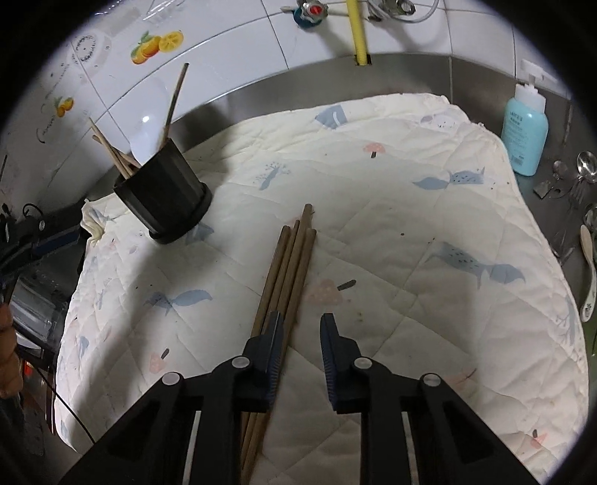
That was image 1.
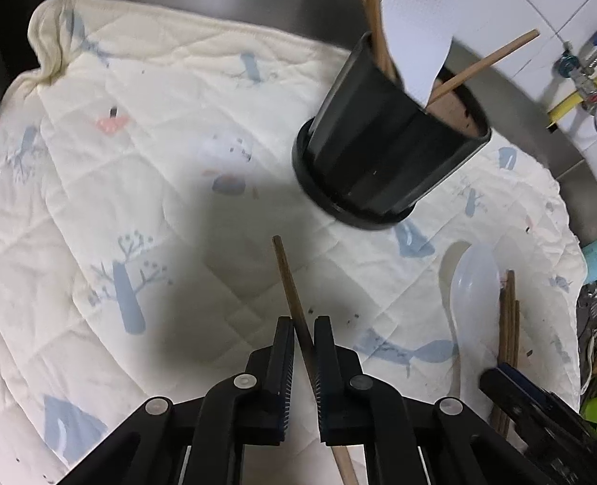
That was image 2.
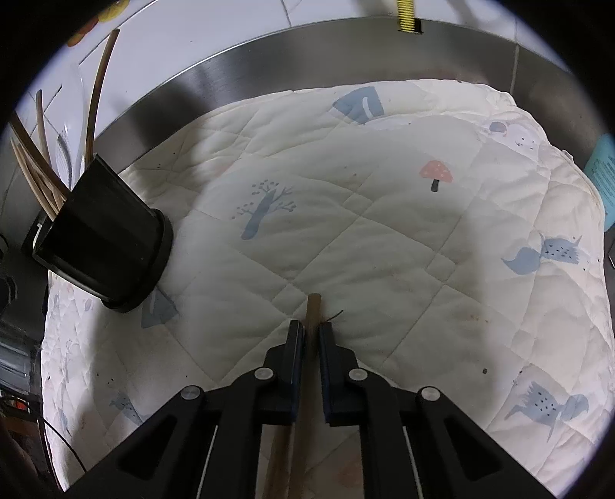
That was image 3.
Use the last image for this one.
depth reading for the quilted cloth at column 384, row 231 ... 5.6 inches
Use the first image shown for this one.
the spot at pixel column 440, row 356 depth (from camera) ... 4.6 inches
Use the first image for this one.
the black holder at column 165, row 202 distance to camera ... 9.4 inches
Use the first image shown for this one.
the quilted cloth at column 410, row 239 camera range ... 6.8 inches
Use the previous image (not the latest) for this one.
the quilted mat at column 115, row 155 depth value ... 6.9 inches
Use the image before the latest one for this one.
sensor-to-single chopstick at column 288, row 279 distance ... 6.7 inches
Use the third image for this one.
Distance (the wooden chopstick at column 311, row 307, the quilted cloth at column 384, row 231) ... 2.6 inches
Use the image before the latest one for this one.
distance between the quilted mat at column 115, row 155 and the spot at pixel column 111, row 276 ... 3.5 inches
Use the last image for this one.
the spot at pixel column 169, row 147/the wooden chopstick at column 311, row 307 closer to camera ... the wooden chopstick at column 311, row 307
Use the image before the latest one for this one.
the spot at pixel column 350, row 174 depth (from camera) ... 7.1 inches
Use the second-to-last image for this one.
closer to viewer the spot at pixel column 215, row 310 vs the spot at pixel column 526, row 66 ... the spot at pixel column 215, row 310
